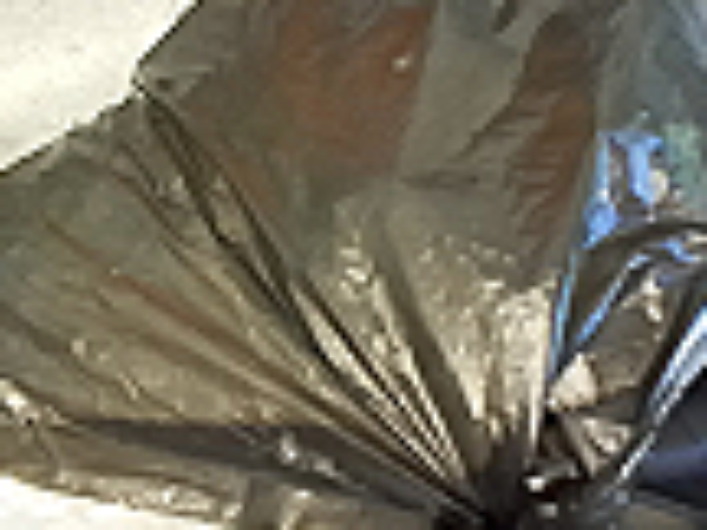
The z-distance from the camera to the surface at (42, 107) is 25.2 in.
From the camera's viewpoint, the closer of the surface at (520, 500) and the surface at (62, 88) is the surface at (520, 500).
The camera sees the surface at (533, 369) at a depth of 4.9 in.
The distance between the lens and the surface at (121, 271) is 6.4 in.
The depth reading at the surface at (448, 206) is 5.4 in.
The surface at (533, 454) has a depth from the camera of 4.9 in.
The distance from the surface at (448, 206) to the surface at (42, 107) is 24.8 in.
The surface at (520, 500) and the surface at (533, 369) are 1.1 in apart.
